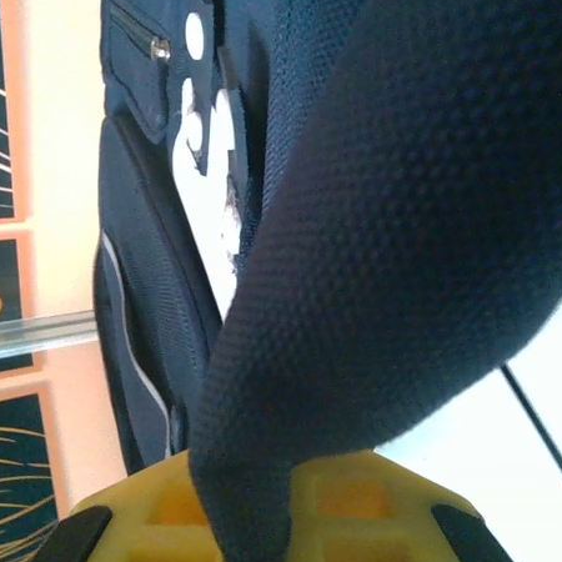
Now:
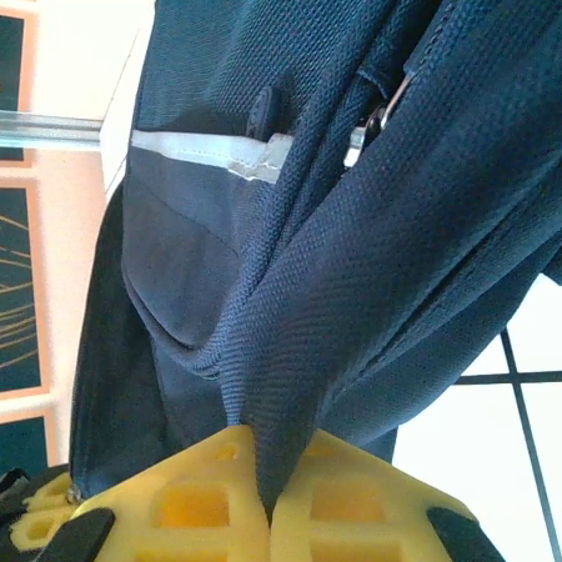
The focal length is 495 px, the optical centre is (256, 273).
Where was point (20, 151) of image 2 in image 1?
[28, 357]
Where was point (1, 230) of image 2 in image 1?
[17, 443]
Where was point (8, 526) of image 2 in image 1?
out of view
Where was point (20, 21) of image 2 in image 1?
[12, 241]
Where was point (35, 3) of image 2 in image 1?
[24, 223]
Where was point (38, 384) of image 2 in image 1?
out of view
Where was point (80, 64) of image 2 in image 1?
[74, 263]
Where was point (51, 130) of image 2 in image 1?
[57, 328]
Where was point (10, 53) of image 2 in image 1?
[6, 270]
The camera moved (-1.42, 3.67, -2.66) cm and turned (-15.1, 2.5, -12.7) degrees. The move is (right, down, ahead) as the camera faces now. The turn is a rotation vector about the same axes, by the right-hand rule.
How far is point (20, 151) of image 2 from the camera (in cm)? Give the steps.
Same point in image 1: (28, 357)
Lens distortion: small
With the camera's turn undone = (28, 357) rotated by (15.1, -2.5, 12.7) degrees = (2, 171)
Disparity in y = 171 - 151 = 20 px
Pixels from centre = 171 - 273 = -102 px
Depth = (focal length · move down - pixels from centre · move ahead) / disparity = (495 · 3.67 - (-102) · (-2.66)) / 20 = (1816.65 - 271.32) / 20 = 1545.33 / 20 = 77.3 cm
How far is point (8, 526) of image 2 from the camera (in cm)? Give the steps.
Same point in image 1: out of view, so can't triangulate
Estimated depth ≈ 18.6 cm
